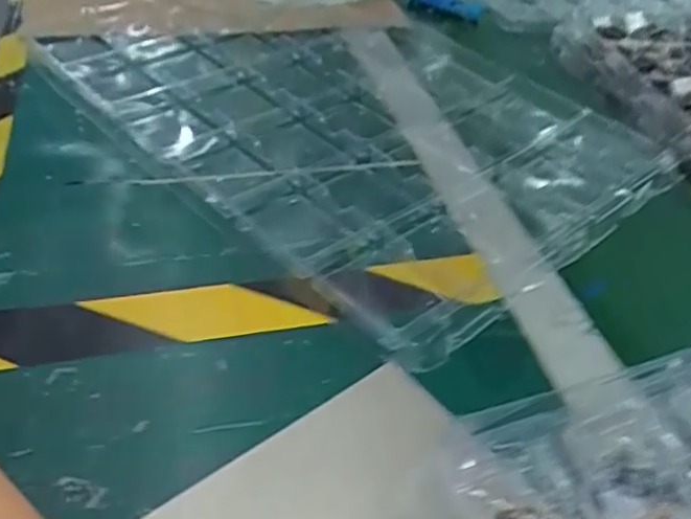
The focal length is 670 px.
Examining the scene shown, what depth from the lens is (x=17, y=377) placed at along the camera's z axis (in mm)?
322

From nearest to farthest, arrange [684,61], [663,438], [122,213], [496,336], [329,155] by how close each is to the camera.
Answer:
[663,438], [496,336], [122,213], [329,155], [684,61]

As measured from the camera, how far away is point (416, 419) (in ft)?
1.00

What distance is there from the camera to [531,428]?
0.27 meters

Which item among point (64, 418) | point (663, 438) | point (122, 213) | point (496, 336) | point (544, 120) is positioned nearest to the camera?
point (663, 438)

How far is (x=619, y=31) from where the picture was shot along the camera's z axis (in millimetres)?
679

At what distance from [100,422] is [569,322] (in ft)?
0.82

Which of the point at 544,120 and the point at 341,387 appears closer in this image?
the point at 341,387

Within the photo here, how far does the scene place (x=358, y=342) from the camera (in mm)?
348

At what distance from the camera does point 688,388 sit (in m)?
0.29

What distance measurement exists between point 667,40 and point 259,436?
60.2cm

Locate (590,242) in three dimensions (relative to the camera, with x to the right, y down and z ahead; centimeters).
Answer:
(15.5, -1.1, 42.4)

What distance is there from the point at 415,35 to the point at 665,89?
27.2cm

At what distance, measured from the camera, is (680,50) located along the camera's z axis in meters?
0.66

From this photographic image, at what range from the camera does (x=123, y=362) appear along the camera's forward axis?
1.098 feet

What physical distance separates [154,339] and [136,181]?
5.81 inches

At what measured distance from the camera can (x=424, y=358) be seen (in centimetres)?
33.9

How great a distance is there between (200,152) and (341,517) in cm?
28.4

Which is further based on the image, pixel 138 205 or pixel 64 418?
pixel 138 205

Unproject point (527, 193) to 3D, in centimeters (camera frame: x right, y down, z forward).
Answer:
(12.6, -4.6, 46.4)

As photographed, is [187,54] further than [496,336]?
Yes

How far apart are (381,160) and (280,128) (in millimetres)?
78

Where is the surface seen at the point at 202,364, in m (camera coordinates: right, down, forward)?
(-0.071, 0.052, 0.335)
